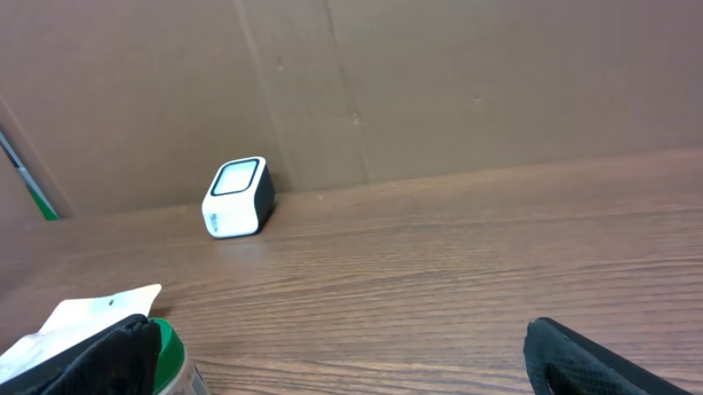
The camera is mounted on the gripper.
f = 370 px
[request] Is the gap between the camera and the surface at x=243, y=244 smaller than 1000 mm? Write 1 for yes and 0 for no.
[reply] 1
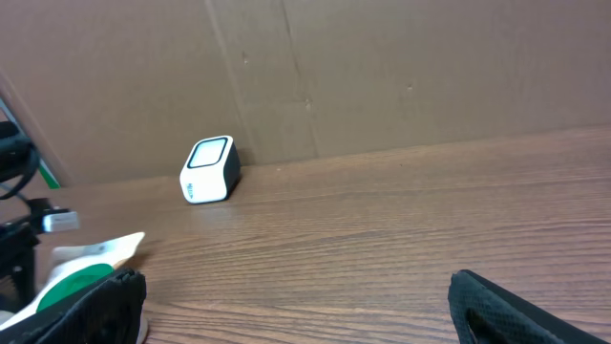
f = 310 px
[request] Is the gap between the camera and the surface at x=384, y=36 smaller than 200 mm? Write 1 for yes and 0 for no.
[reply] 0
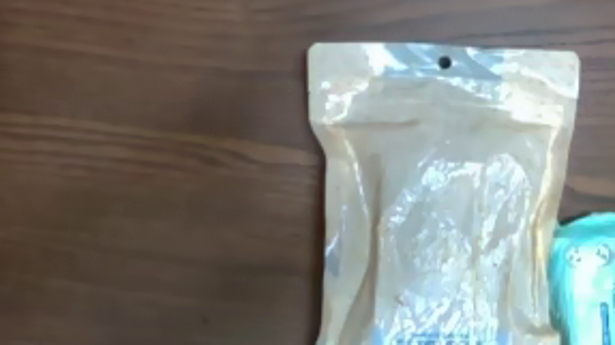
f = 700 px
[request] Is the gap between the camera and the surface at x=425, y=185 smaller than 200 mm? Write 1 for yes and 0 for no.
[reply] 0
